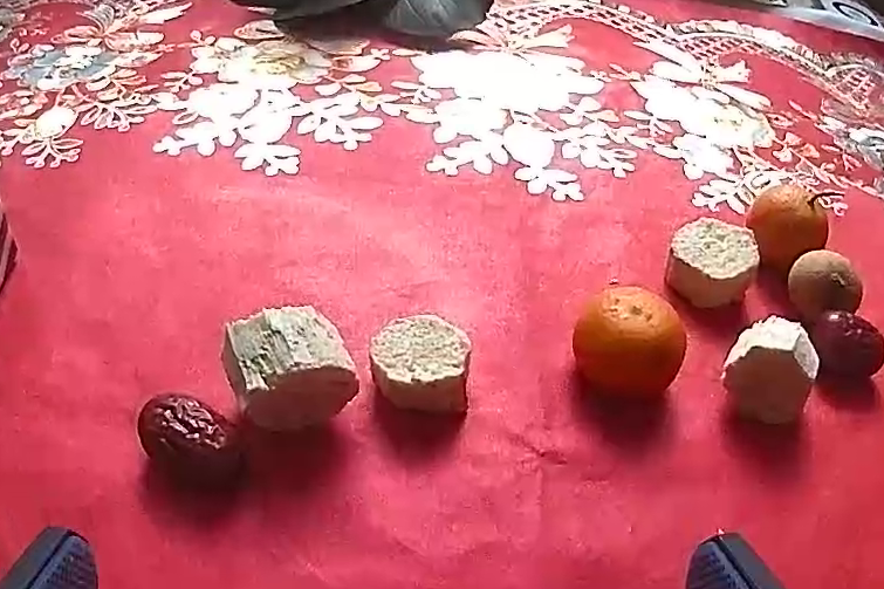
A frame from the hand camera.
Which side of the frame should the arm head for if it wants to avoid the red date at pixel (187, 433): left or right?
right
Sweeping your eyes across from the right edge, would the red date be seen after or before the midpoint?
after
